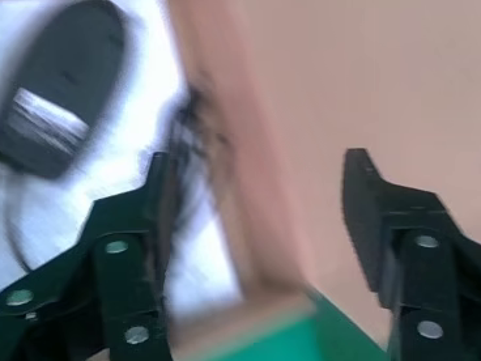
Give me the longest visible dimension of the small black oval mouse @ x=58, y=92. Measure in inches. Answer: 4.3 in
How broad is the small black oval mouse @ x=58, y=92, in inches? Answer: 2.0 in
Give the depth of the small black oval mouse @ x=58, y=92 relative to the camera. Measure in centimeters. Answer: 30.8 cm
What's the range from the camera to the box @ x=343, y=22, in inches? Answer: 14.6 in
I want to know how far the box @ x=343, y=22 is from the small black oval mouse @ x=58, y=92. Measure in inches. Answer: 7.3 in
